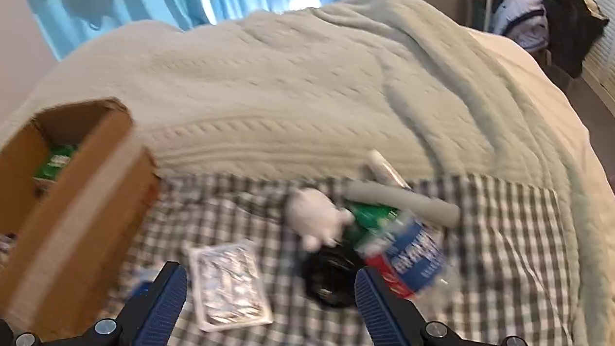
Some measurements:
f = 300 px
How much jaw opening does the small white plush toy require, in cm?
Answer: 4.8 centimeters
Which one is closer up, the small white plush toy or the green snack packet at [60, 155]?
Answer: That would be the small white plush toy.
